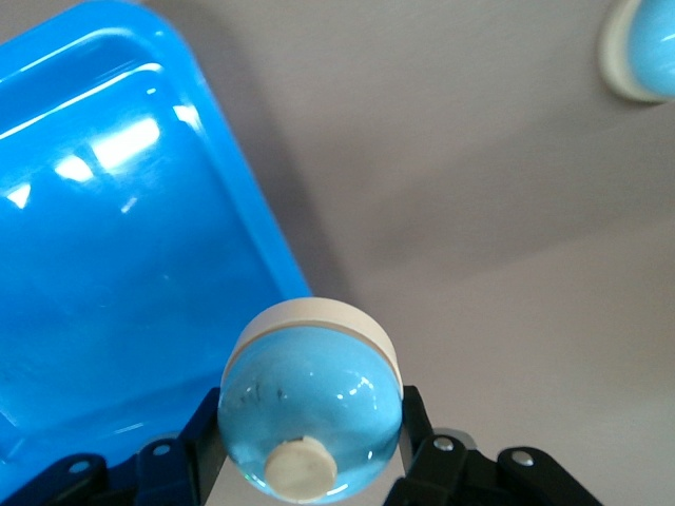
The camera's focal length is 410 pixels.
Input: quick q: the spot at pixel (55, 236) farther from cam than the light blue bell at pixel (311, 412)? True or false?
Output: True.
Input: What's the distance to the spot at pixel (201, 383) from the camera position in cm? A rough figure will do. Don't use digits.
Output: Twenty-nine centimetres.
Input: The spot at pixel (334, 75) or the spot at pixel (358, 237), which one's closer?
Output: The spot at pixel (334, 75).
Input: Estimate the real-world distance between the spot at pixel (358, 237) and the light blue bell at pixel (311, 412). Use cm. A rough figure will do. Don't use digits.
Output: Fifteen centimetres.
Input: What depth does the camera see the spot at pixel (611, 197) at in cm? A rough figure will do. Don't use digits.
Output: Twenty-four centimetres.
